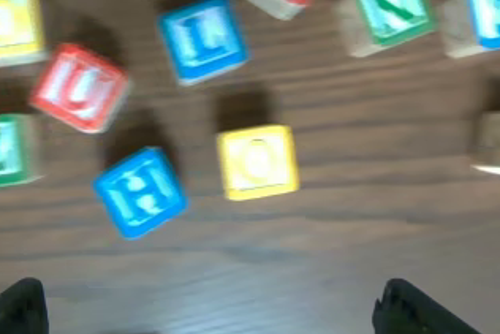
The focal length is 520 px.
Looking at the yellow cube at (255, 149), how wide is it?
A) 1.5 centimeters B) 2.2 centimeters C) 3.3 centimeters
C)
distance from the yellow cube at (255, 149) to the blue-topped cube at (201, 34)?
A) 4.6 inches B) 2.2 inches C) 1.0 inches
B)
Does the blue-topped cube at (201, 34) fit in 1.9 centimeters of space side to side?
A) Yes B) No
B)
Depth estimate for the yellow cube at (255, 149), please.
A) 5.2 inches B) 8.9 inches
B)
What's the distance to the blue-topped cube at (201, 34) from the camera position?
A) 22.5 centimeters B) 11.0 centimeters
A)
